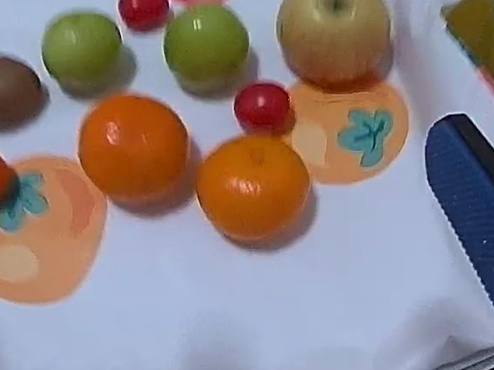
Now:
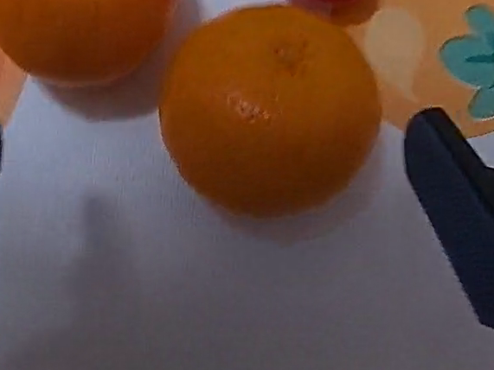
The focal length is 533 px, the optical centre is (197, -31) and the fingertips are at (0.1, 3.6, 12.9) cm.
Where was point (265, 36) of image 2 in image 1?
[243, 151]
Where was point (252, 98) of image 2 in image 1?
[248, 182]
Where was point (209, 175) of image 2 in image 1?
[236, 222]
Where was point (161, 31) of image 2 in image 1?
[184, 163]
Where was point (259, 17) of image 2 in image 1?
[237, 143]
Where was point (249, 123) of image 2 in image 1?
[249, 191]
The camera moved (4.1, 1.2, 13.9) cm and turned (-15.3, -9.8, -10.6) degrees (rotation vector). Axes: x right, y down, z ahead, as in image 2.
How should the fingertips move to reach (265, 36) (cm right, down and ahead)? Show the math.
Match in image 1: (243, 151)
Lens distortion: small
Corrected for the turn = (243, 151) rotated by (15.3, 9.8, 10.6) degrees = (311, 18)
Disparity in x = 311 - 265 = 46 px
Pixels from centre = 311 - 197 = 114 px
Depth = (focal length * move right - pixels from centre * move ahead) / disparity = (533 * 4.1 - 114 * 13.9) / 46 = (2185.3 - 1584.6) / 46 = 600.7 / 46 = 13.1 cm
Right of the camera = (x - centre x) * depth / focal length = (265 - 197) * 13.1 / 533 = 1.7 cm
Down from the camera = (y - centre y) * depth / focal length = (36 - (-31)) * 13.1 / 533 = 1.6 cm
From the fingertips = (right, down, depth) - fingertips = (1.7, 1.6, 13.1) - (0.1, 3.6, 12.9) = (1.6, -2.0, 0.2) cm
Between the fingers? maybe
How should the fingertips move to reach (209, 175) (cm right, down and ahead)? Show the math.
Match in image 1: (236, 222)
Lens distortion: too large to triangulate
Depth by eye ≈ 12.1 cm
Right of the camera ≈ 0.3 cm
Down from the camera ≈ 5.0 cm
From the fingertips = (right, down, depth) - fingertips = (0.3, 5.0, 12.1) - (0.1, 3.6, 12.9) = (0.2, 1.4, -0.8) cm
Between the fingers? maybe
